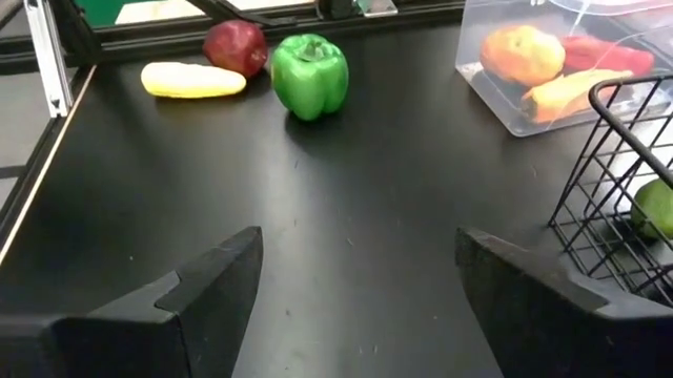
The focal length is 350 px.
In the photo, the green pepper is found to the left of the gripper.
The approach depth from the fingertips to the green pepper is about 26.4 centimetres.
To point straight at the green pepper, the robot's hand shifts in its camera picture up.
